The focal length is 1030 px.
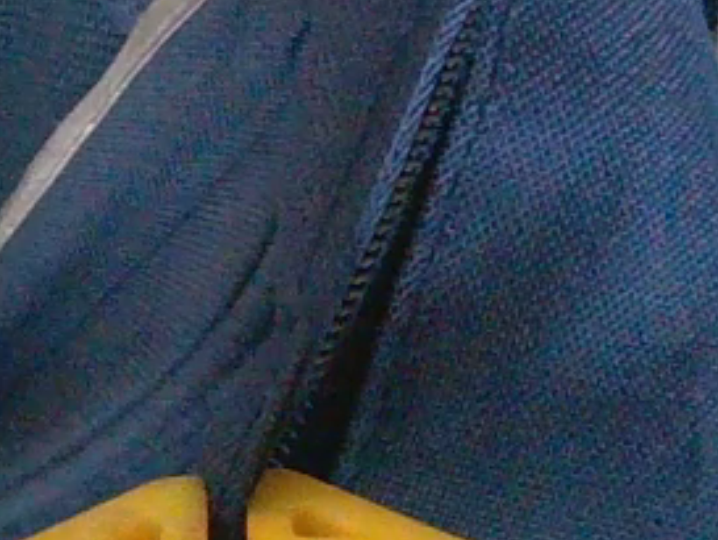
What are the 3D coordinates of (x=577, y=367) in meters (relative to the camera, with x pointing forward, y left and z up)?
(0.119, -0.023, -0.010)

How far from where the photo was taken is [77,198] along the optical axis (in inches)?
6.37

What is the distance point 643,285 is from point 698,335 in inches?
0.43

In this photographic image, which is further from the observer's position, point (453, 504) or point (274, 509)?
point (453, 504)

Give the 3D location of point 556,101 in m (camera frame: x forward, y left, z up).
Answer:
(0.111, -0.021, 0.018)

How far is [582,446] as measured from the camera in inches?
4.79

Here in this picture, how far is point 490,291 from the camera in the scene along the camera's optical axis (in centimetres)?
11.1

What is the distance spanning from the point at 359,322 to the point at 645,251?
37 mm

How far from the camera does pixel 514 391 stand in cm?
11.6

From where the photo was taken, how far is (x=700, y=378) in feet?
0.420

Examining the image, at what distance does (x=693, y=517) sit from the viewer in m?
0.132

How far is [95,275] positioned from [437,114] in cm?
8.2

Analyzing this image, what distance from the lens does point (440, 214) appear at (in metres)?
0.106

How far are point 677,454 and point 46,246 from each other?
0.322 feet

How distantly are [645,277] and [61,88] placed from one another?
0.347 feet

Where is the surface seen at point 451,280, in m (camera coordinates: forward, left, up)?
(0.108, -0.009, -0.001)

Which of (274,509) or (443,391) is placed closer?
(274,509)

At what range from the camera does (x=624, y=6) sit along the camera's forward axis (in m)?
0.115

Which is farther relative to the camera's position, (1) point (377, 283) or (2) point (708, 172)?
(2) point (708, 172)

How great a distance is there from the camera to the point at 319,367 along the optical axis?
0.320 ft

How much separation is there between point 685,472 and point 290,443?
0.178ft
